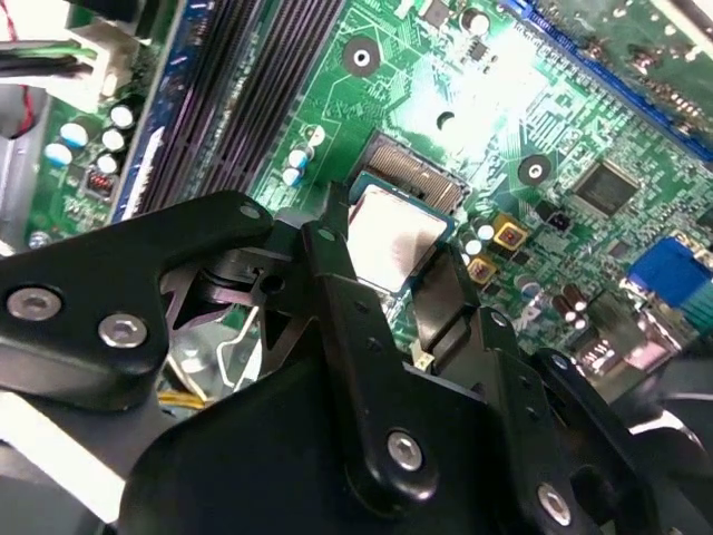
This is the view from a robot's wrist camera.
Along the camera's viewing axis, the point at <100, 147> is 5.8 inches out.
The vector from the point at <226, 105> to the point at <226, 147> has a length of 0.5 inches.
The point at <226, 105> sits 5.7 inches from the camera.
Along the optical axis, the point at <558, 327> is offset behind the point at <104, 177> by 2.2 inches.
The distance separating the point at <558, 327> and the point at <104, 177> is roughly 7.8 inches.
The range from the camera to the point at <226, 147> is 5.9 inches.
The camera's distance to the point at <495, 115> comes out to 5.9 inches.
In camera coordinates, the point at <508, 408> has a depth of 3.3 inches.
